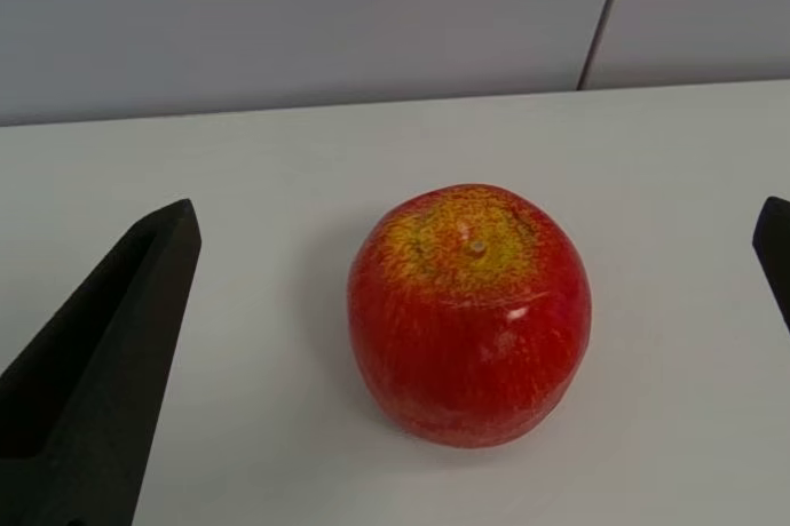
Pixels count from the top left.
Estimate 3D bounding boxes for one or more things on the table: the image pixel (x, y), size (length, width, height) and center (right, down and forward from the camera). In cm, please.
- red apple: [469, 307], [7.1, 6.7, 7.2], [2.1, 2.5, 23.8] cm

